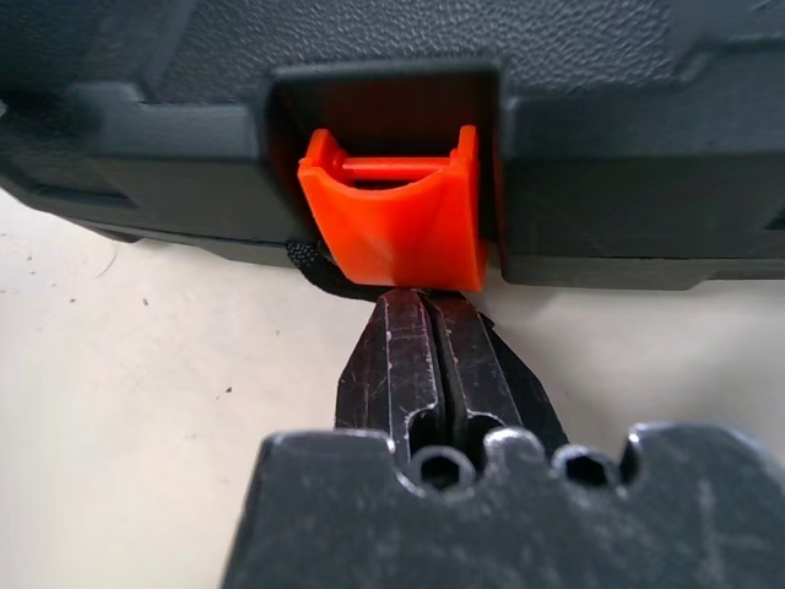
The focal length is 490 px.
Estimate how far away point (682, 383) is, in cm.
9.6
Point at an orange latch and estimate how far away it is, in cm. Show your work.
Pixel: (410, 233)
Opposite edges: (312, 211), (478, 208)
Span in pixels = sqrt((478 - 312)^2 + (211 - 208)^2) = 166 px
True span: about 2.5 cm
Distance from the camera = focal length * true span / span in pixels = 490 * 2.5 / 166 = 7.4 cm
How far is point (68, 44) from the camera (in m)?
0.08
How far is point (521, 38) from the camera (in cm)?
6.1
